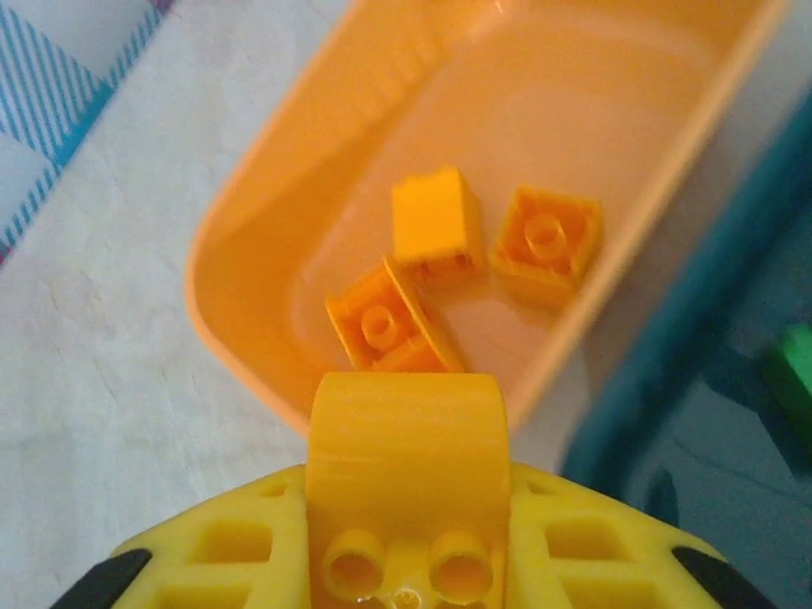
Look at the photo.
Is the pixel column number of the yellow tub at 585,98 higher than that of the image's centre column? yes
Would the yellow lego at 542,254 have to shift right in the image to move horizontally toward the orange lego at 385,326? no
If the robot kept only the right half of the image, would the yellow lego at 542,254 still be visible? yes
